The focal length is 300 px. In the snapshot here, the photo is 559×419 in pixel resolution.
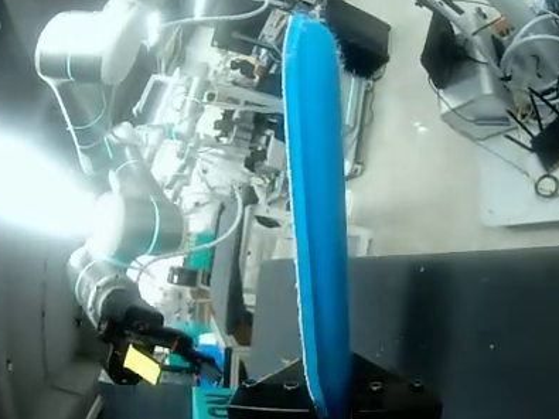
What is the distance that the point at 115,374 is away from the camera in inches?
11.75

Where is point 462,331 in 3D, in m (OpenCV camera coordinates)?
(0.132, 0.088, 0.176)

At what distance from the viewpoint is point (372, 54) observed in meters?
1.785

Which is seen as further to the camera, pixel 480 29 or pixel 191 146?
pixel 191 146

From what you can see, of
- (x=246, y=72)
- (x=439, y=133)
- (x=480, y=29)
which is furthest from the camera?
(x=246, y=72)

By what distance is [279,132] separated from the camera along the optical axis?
7.833ft

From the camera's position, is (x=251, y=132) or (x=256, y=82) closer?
(x=256, y=82)

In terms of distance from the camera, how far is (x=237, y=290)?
130.8 centimetres

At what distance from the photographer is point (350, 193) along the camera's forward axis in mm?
1900

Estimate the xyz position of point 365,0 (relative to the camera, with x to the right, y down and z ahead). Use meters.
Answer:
(0.729, -2.160, 2.411)

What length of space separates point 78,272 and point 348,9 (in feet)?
7.172

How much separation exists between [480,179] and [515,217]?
27.4cm

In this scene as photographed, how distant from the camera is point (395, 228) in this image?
136.8cm

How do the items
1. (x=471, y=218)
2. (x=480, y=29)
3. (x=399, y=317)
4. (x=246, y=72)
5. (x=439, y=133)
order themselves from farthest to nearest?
(x=246, y=72), (x=439, y=133), (x=471, y=218), (x=480, y=29), (x=399, y=317)

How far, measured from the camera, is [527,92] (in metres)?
0.573

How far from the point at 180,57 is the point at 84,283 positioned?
606.5 cm

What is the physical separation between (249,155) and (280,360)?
130.46 inches

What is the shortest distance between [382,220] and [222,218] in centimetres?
116.9

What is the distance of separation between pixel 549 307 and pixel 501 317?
3.8cm

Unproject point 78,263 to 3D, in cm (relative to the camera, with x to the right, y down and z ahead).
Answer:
(-33.5, 7.2, 40.5)

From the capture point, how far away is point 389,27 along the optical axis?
6.128 feet

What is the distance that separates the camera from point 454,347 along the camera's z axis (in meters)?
0.178

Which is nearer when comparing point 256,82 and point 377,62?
point 377,62
